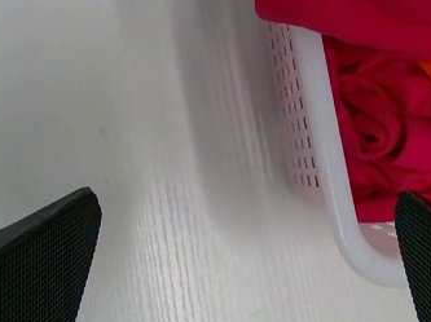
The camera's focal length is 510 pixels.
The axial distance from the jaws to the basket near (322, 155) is 5.6 cm.
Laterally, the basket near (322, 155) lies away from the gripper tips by 3.3 cm right.
